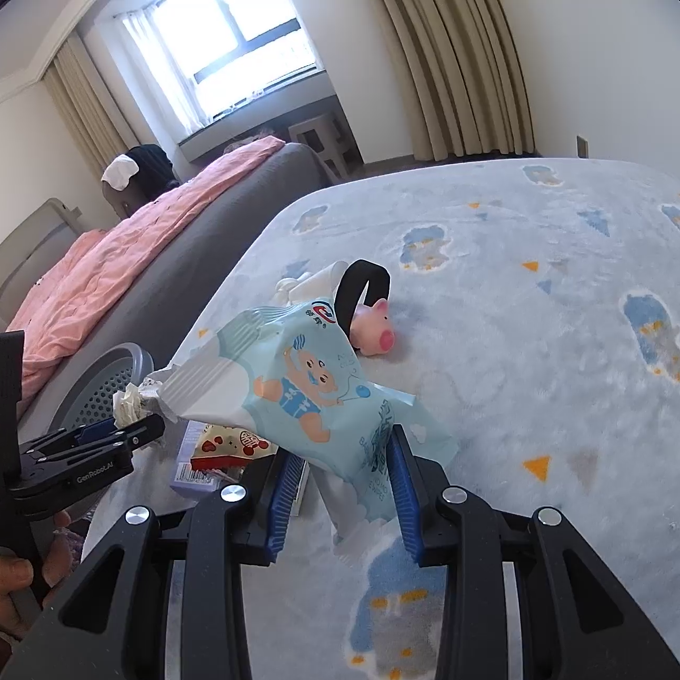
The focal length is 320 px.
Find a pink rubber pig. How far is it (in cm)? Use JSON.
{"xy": [375, 328], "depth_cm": 21.2}
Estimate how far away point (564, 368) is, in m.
0.17
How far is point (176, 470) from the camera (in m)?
0.18
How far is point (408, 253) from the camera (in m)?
0.30
